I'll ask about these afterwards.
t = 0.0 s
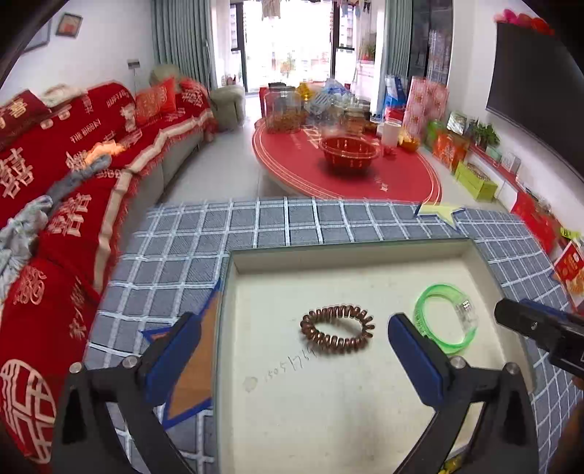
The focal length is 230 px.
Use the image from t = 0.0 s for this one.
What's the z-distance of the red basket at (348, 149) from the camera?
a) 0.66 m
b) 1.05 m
a
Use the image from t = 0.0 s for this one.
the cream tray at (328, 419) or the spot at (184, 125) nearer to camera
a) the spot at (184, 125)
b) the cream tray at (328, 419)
b
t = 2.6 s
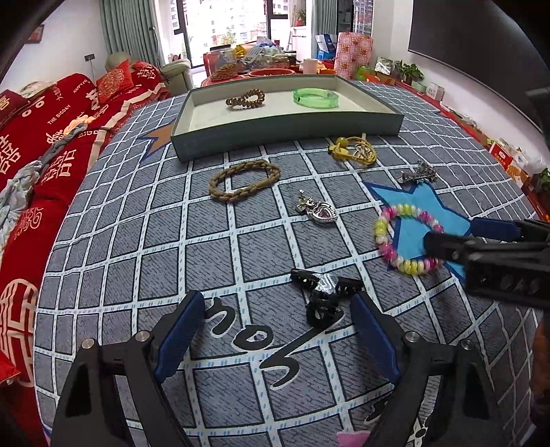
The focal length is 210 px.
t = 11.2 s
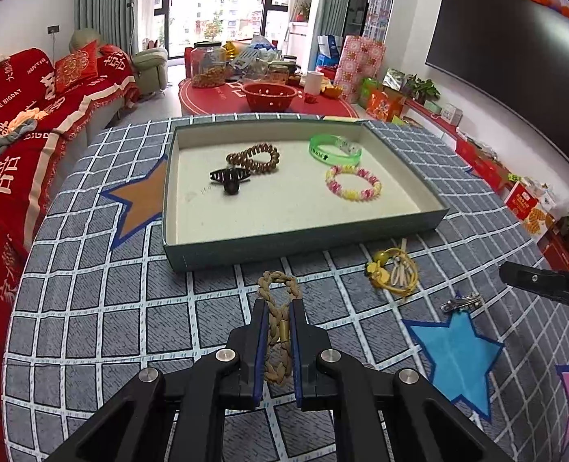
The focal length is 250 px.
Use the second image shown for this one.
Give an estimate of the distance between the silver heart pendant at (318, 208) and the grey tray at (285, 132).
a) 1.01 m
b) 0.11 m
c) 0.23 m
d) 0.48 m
b
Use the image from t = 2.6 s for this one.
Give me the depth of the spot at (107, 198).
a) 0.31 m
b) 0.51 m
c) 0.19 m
c
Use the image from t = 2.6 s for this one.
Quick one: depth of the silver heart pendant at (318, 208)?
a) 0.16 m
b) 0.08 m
a
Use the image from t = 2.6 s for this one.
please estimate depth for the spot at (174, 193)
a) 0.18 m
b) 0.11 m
a
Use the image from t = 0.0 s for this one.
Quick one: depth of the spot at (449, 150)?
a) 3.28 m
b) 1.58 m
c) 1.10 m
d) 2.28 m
b
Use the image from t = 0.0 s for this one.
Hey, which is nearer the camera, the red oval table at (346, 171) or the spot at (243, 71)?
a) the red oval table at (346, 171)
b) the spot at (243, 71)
a
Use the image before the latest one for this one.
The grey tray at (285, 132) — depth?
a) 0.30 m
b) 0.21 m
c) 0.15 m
b
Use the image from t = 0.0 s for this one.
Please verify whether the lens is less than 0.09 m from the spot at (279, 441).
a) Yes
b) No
b
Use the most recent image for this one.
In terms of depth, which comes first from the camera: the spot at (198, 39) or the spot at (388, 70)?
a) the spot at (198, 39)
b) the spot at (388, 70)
b
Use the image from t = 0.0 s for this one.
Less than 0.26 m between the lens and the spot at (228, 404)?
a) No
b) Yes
b
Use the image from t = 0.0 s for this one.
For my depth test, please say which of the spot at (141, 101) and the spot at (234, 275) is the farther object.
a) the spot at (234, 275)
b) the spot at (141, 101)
b
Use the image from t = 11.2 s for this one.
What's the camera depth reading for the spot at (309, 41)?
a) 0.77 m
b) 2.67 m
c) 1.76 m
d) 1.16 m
b
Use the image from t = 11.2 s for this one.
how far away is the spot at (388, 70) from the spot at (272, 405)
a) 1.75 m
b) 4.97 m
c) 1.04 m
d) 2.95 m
d
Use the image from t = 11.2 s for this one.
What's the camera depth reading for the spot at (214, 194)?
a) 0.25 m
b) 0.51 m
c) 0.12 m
a
